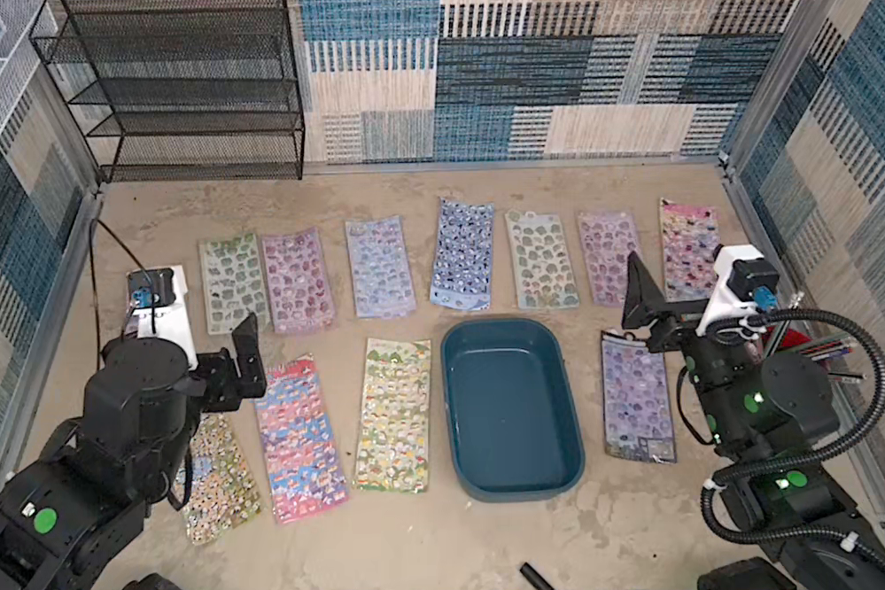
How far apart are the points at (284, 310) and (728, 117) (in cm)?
85.1
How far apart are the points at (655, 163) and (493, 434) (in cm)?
64.7
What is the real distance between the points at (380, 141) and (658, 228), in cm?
50.7
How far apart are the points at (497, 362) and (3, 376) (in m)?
0.721
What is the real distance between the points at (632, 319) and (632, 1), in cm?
58.0
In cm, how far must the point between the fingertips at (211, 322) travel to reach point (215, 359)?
11.1
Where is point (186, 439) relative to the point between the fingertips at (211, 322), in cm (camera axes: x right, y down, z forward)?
1.9, 7.5, -14.6
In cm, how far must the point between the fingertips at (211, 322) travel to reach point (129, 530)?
24.4
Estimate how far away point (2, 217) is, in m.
0.991
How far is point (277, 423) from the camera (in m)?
0.921
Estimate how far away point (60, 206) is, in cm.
117.2
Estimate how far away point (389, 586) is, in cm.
79.8
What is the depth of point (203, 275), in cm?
107.8
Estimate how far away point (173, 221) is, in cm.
115.9
